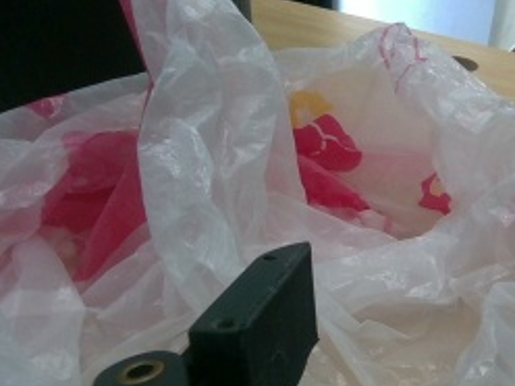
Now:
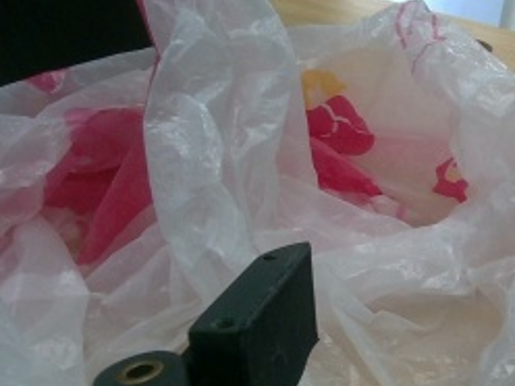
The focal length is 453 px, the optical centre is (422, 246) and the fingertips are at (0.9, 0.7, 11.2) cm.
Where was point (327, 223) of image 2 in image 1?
[315, 237]
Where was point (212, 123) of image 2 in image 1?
[202, 144]
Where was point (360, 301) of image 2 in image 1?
[346, 312]
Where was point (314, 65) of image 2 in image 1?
[302, 86]
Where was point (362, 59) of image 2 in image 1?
[347, 80]
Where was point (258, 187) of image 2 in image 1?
[247, 204]
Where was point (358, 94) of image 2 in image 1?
[344, 113]
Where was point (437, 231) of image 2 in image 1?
[420, 243]
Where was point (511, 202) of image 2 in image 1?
[490, 214]
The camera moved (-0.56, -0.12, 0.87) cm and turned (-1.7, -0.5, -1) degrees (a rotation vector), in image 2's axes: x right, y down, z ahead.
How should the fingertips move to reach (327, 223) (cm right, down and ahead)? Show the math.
In image 1: (315, 237)
Lens distortion: small
Without the rotation = (315, 237) rotated by (1.7, 0.5, 1) degrees = (319, 222)
Parallax in x = 319 - 327 = -8 px, too small to triangulate
Depth ≈ 21.5 cm
Right of the camera = (x - centre x) × depth / focal length = (327 - 422) × 21.5 / 453 = -4.5 cm
Down from the camera = (y - centre y) × depth / focal length = (223 - 246) × 21.5 / 453 = -1.1 cm
Offset = (right, down, depth) - fingertips = (-4.5, -1.1, 21.5) - (0.9, 0.7, 11.2) = (-5.4, -1.8, 10.3) cm
Between the fingers? no
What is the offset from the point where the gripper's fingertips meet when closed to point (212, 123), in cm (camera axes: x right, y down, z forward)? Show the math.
In image 1: (202, 144)
Lens distortion: small
Without the rotation = (202, 144) rotated by (1.7, 0.5, 1) degrees = (207, 126)
Parallax in x = 207 - 212 = -5 px, too small to triangulate
Depth ≈ 14.3 cm
Right of the camera = (x - centre x) × depth / focal length = (212 - 422) × 14.3 / 453 = -6.6 cm
Down from the camera = (y - centre y) × depth / focal length = (123 - 246) × 14.3 / 453 = -3.9 cm
Offset = (right, down, depth) - fingertips = (-6.6, -3.9, 14.3) - (0.9, 0.7, 11.2) = (-7.5, -4.6, 3.1) cm
Between the fingers? no
